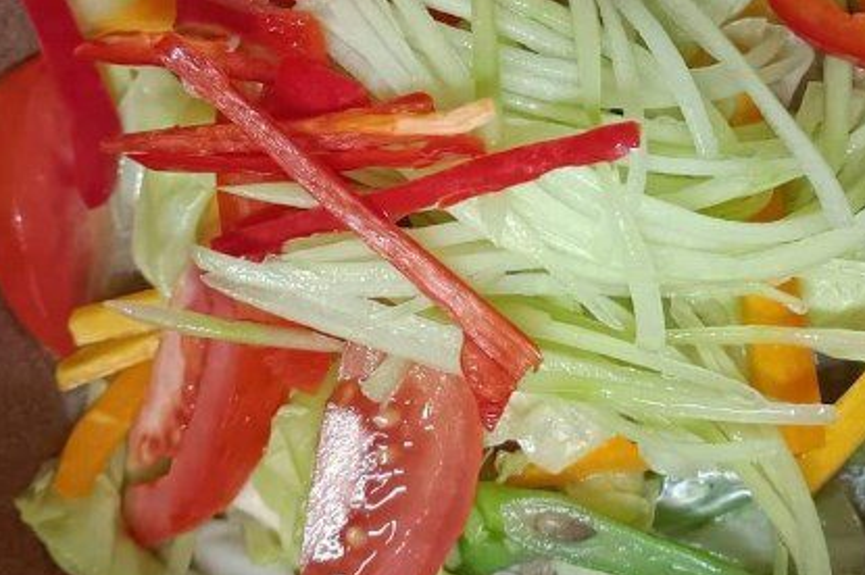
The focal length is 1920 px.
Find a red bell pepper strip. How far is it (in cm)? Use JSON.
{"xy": [442, 186], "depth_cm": 30.4}
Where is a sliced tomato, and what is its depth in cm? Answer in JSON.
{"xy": [382, 509], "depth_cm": 30.8}
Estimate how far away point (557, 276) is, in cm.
31.4
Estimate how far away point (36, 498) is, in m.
0.328
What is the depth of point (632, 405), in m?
0.307
